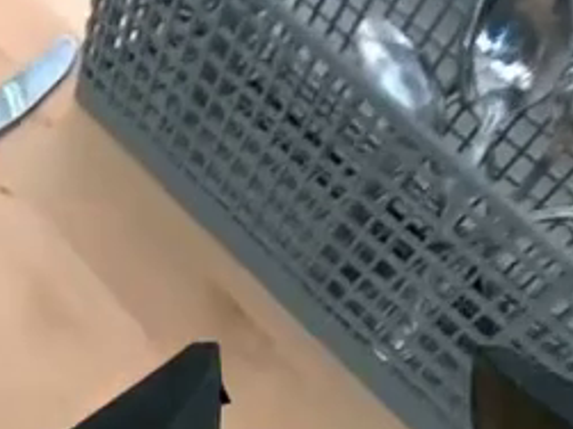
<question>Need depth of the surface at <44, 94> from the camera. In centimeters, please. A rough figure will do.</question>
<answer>39 centimeters</answer>
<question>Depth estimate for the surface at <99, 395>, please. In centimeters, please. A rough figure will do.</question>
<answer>30 centimeters</answer>
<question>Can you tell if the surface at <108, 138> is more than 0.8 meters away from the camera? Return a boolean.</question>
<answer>false</answer>
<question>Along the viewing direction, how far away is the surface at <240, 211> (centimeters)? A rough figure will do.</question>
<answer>35 centimeters</answer>
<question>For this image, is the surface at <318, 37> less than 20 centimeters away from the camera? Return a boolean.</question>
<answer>false</answer>
